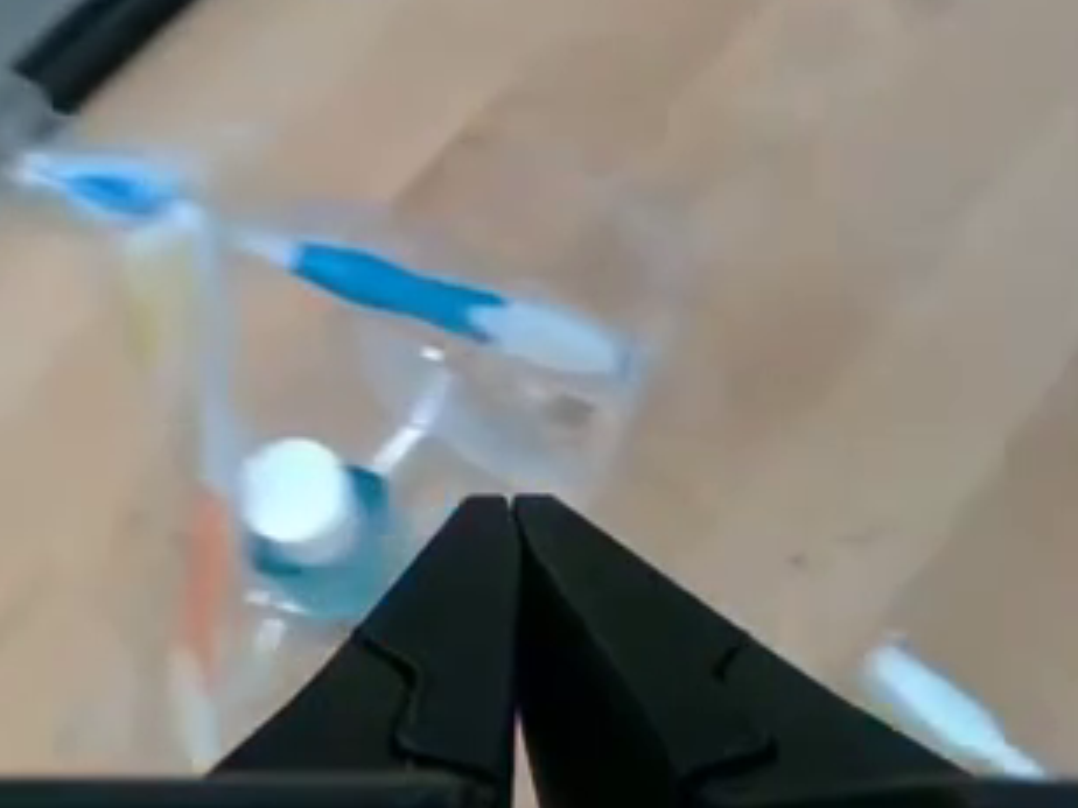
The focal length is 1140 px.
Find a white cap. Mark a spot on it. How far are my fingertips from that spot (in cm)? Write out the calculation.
Where the fingertips would meet: pixel (503, 534), depth: about 11.0 cm
White cap: pixel (299, 498), depth: about 22.9 cm
Forward = object depth - fingertip depth = 22.9 - 11.0 = 11.9 cm
Right of the fingertips: about -3.0 cm
Down from the fingertips: about 1.4 cm
Total distance = sqrt(forward^2 + right^2 + down^2) = sqrt(11.9^2 + (-3.0)^2 + 1.4^2) = 12.4 cm
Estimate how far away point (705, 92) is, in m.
0.362
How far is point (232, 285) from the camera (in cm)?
36.1
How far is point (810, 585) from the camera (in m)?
0.302
